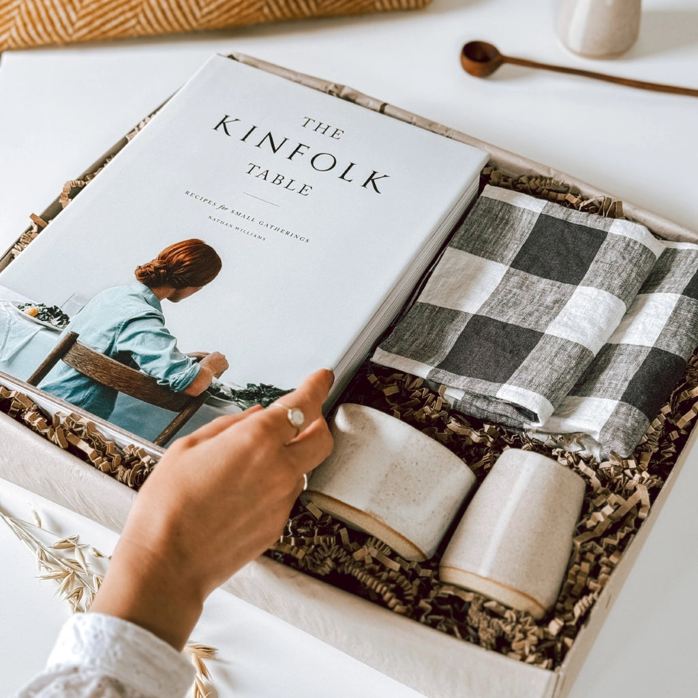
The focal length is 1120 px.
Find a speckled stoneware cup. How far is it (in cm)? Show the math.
Pixel: (388, 482)
Edge pixels: (330, 429), (450, 521)
Apparent size = √((450 - 330)² + (521 - 429)²) = 151 px
Real size ≈ 9.3 cm
Distance from the camera = focal length · real size / apparent size = 1120 · 9.3 / 151 = 69.0 cm
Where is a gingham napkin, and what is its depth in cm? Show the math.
Pixel: (521, 306)
Edge pixels: (427, 379), (630, 222)
Apparent size = √((630 - 427)² + (379 - 222)²) = 257 px
Real size ≈ 17.6 cm
Distance from the camera = focal length · real size / apparent size = 1120 · 17.6 / 257 = 76.7 cm
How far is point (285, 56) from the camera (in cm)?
99.7
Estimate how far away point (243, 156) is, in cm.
83.6
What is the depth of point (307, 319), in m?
0.753
